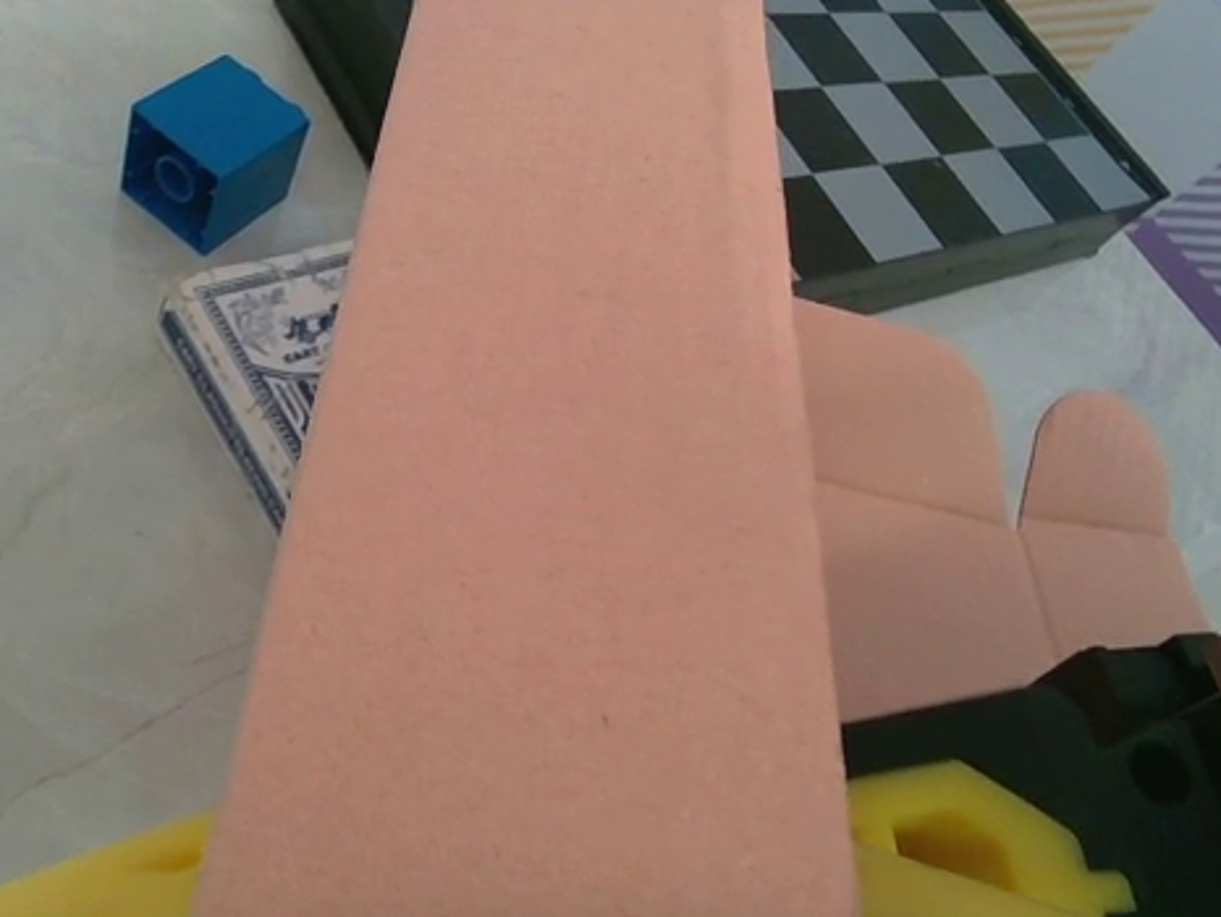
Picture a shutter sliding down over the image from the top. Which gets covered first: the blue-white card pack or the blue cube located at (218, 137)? The blue cube
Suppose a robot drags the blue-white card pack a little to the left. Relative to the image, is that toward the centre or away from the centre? Away from the centre
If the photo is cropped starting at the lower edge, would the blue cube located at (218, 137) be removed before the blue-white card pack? No
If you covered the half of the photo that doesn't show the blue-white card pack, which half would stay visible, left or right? Left
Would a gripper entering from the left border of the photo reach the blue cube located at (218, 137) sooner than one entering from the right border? Yes
